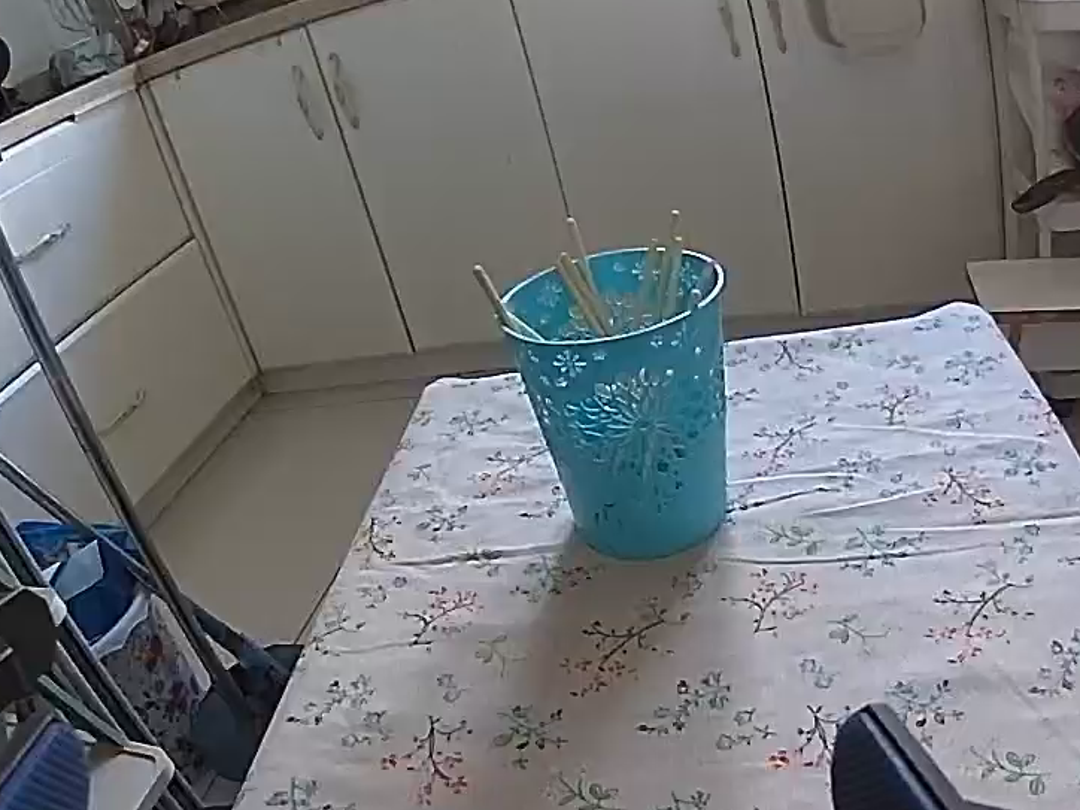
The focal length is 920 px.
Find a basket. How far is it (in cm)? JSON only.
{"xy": [633, 407], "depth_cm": 49.9}
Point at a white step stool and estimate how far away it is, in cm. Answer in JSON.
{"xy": [1022, 293], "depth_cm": 101.2}
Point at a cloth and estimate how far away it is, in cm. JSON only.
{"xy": [525, 745], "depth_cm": 46.1}
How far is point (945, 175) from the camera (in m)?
1.27
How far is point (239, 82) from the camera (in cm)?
156.3
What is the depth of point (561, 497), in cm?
64.4
